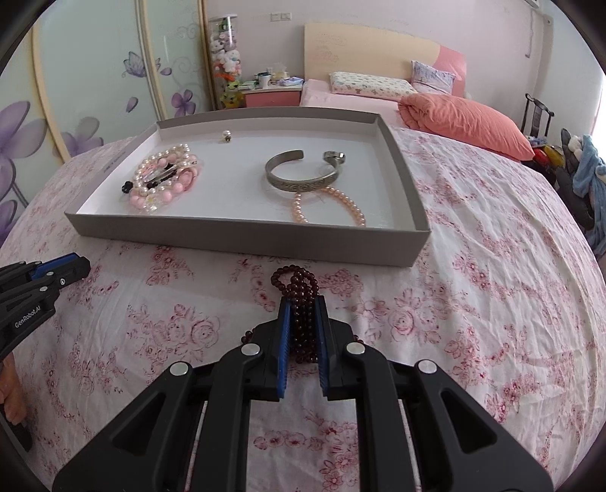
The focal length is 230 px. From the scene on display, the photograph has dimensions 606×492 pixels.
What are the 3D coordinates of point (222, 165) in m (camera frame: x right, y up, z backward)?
(-0.086, 0.086, -0.228)

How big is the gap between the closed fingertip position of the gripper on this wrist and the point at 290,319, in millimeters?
20

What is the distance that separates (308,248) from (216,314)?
0.068m

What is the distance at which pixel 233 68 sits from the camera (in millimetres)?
1493

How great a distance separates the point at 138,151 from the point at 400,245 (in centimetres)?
34.2

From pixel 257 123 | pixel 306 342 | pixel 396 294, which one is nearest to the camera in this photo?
pixel 306 342

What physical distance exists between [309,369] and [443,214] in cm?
17.0

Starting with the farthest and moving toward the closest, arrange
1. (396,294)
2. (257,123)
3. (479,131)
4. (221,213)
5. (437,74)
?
1. (437,74)
2. (479,131)
3. (257,123)
4. (221,213)
5. (396,294)

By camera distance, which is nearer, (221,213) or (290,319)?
(290,319)

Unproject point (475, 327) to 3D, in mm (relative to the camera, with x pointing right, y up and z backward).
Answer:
(113, -53, -114)

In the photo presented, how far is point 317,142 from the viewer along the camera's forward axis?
10.00 inches

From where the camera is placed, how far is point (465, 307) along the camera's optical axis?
124 millimetres

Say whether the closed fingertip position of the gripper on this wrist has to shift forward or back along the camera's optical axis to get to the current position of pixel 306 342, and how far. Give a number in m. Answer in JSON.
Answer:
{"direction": "back", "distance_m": 0.019}

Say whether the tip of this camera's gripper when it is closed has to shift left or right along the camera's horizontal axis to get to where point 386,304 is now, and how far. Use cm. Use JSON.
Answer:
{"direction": "right", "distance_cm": 4.9}

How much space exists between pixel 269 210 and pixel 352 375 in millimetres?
141

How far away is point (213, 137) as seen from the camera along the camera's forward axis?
274 mm

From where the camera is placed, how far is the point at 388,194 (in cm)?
19.2

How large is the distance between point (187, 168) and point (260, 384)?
208 mm

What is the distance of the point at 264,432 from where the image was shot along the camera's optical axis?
0.086 meters

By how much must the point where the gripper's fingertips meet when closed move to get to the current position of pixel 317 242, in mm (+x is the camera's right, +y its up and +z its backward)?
(7, 39, -4)

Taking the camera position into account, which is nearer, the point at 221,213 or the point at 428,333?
the point at 428,333

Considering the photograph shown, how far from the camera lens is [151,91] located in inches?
39.88

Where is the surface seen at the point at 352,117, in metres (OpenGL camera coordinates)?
(0.063, 0.162, -0.259)

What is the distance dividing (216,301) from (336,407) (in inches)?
3.60

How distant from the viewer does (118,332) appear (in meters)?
0.113

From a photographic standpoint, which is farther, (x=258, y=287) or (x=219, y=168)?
(x=219, y=168)

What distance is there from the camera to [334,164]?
208 mm
